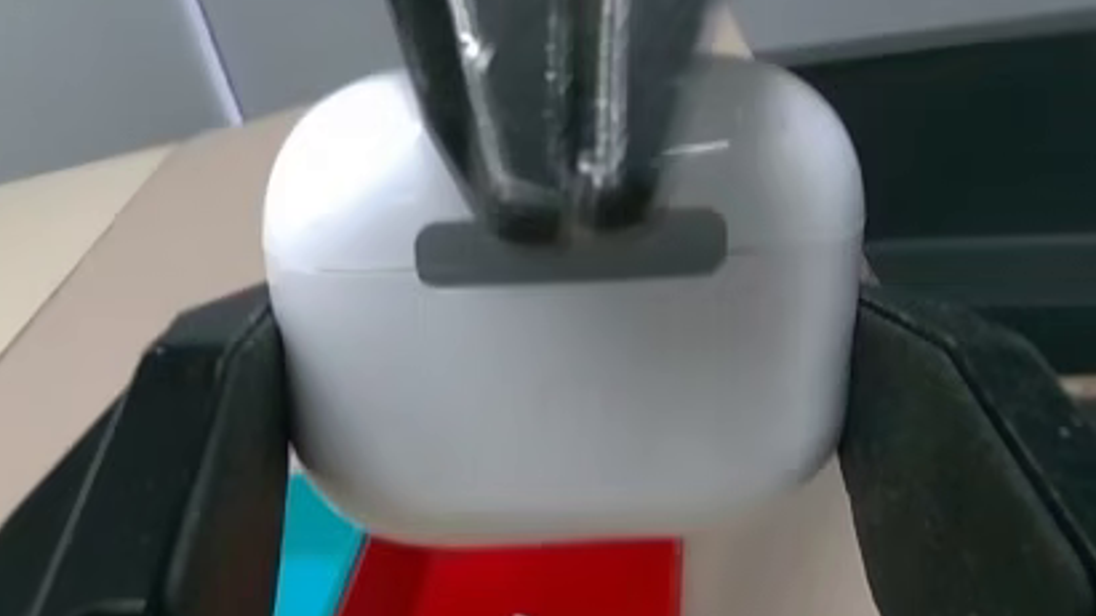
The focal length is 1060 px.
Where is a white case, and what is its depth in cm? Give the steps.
Location: (542, 409)
Edges: (276, 316), (854, 288)
Apparent span = sqrt((854 - 276)^2 + (316 - 288)^2) = 579 px
Physical span: about 4.8 cm
Depth = focal length * physical span / apparent span = 1060 * 4.8 / 579 = 8.8 cm
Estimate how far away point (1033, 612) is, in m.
0.06
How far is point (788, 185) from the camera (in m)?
0.08
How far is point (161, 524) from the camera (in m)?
0.06
